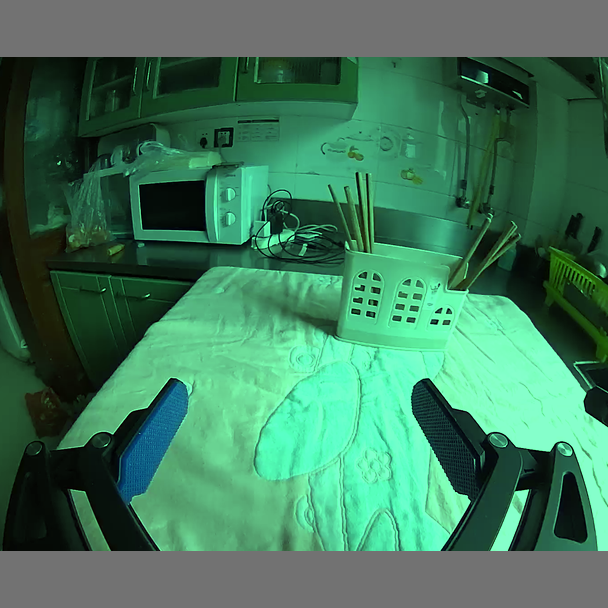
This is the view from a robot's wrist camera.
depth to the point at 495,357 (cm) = 39.5
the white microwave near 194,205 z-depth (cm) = 78.1
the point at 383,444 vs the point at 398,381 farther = point at 398,381
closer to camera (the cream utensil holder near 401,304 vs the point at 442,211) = cream utensil holder near 401,304
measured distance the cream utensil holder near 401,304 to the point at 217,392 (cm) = 27.4
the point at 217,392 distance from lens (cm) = 30.9
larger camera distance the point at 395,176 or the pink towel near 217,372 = point at 395,176
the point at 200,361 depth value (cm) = 35.4
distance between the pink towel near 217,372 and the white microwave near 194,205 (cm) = 63.4
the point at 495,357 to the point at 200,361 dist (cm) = 47.9
